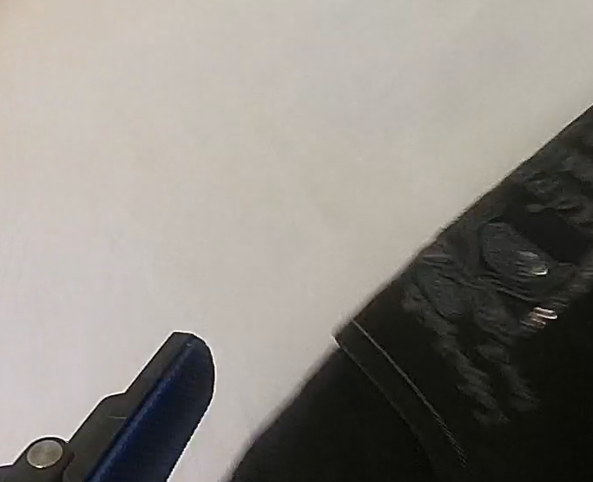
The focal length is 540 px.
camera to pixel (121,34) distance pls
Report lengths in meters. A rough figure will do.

0.34 m

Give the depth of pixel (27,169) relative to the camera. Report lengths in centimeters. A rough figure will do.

34 cm

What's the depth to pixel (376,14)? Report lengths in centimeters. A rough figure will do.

26 cm

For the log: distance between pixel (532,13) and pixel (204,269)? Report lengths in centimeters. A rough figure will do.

20 cm

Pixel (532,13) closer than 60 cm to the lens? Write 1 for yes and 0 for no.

1

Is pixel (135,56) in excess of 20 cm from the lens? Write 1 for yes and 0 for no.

1

